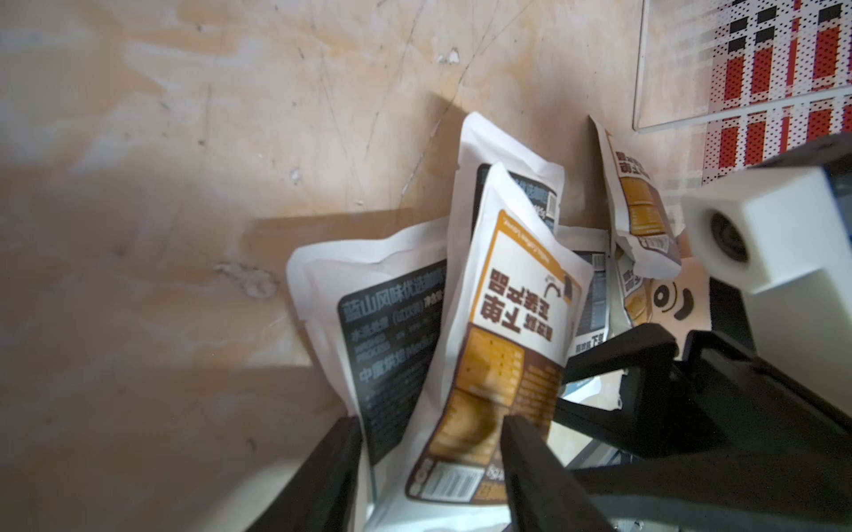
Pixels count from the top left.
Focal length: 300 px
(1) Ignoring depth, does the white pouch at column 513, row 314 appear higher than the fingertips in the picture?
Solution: yes
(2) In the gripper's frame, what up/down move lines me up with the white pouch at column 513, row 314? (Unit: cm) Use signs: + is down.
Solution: -2.4
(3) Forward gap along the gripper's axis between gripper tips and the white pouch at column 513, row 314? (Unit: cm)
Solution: 2.6
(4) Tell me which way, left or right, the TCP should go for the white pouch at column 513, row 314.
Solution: right
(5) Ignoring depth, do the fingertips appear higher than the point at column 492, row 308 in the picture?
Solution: no
